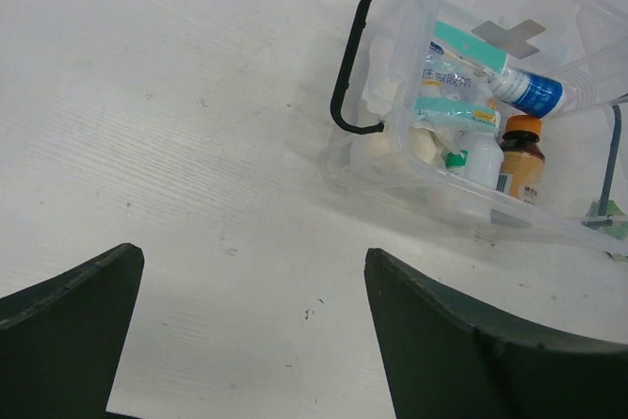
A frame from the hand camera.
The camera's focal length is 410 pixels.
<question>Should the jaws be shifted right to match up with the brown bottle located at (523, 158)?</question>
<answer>Yes</answer>
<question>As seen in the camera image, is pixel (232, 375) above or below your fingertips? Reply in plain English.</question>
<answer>In the camera image, pixel (232, 375) is below the fingertips.</answer>
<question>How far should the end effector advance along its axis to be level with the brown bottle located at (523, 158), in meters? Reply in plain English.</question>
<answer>Only counting the approach direction, the brown bottle located at (523, 158) is forward of the fingertip plane by 0.179 m.</answer>
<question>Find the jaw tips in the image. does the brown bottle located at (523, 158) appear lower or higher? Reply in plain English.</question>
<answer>The brown bottle located at (523, 158) is higher in the image.</answer>
